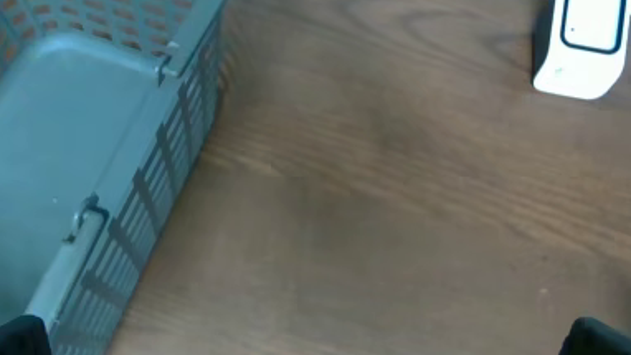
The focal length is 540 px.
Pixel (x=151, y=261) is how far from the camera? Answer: 545 mm
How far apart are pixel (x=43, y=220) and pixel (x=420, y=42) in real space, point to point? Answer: 479 mm
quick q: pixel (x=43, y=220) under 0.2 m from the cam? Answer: no
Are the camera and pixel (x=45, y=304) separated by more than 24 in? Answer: no
